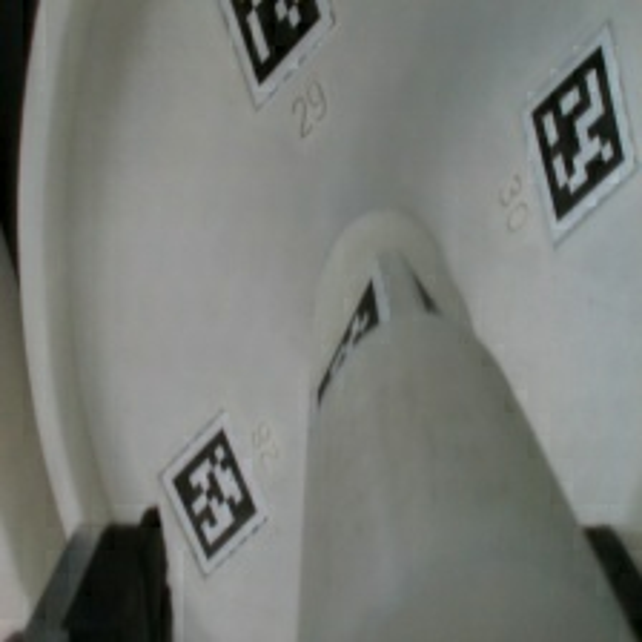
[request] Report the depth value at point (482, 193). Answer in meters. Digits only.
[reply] 0.132
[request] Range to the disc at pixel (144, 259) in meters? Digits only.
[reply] 0.138
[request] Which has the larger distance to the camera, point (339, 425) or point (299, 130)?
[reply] point (299, 130)
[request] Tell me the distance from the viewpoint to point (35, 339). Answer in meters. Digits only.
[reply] 0.133
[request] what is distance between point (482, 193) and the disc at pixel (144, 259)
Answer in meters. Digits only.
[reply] 0.101
